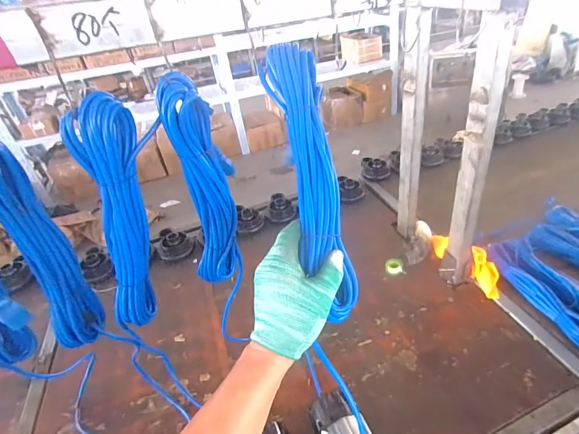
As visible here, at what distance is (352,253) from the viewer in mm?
1122

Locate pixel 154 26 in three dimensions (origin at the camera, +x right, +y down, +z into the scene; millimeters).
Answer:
(-164, -235, 461)

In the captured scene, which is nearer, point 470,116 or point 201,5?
point 201,5

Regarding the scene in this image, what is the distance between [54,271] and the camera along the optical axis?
56.0cm

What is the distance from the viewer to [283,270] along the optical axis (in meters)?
0.383

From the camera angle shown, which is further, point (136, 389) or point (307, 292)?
point (136, 389)

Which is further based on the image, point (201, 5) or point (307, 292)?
point (201, 5)

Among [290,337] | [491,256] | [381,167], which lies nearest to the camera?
[290,337]

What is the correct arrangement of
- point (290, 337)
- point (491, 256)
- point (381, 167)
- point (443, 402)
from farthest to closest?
point (381, 167)
point (491, 256)
point (443, 402)
point (290, 337)

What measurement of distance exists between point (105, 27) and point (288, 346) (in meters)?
0.424

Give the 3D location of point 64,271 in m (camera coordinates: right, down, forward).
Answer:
(-0.334, 0.082, 0.575)

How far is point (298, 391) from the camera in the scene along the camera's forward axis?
2.674ft

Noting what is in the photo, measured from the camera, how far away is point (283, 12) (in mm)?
495

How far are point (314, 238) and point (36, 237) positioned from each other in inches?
15.16

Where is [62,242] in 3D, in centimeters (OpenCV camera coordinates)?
(-32.9, 3.8, 56.3)

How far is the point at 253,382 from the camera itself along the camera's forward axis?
1.169ft

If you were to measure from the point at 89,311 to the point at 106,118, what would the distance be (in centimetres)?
33.5

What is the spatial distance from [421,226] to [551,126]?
3.602 ft

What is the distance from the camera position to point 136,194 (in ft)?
1.750

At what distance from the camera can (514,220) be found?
116.1cm

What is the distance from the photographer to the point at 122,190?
51.0cm

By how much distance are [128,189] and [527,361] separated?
86.1 cm

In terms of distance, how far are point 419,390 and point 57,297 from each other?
70.1 centimetres
